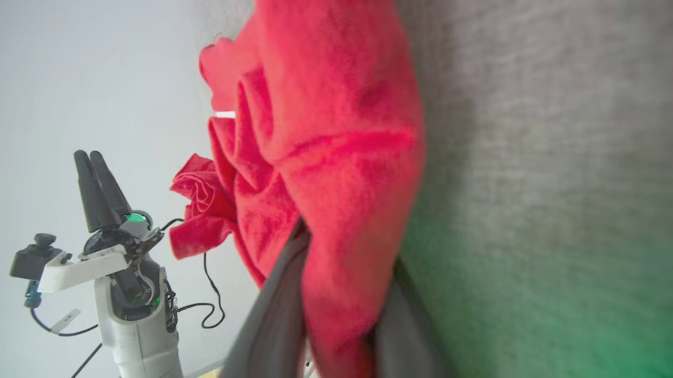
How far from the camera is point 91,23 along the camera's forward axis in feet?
2.17

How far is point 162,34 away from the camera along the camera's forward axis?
0.74 meters

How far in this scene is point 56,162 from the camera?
1.919 feet

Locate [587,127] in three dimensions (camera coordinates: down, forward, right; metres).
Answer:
(-0.010, 0.043, 0.043)

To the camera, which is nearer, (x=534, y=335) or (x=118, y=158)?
(x=534, y=335)

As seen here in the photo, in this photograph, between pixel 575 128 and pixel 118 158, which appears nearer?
pixel 575 128

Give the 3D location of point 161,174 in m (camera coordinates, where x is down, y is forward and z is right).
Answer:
(-0.028, 0.675, -0.463)

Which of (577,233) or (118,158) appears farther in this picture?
(118,158)

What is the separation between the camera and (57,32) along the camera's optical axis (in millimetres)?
633

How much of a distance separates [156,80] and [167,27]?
0.17 meters

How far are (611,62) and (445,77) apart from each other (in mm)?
30

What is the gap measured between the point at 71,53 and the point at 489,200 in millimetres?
1022

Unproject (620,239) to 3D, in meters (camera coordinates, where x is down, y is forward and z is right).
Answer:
(0.010, 0.044, 0.051)

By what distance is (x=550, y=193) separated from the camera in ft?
0.17

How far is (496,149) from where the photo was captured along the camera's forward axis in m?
0.06

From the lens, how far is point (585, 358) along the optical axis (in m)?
0.06

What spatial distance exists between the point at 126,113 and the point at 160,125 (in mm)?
123

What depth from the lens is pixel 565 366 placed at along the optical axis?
60 mm

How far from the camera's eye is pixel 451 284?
0.272 ft

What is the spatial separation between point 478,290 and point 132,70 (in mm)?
972

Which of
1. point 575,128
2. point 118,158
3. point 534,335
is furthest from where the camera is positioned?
point 118,158

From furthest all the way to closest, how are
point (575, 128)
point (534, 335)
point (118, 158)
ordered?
point (118, 158)
point (534, 335)
point (575, 128)
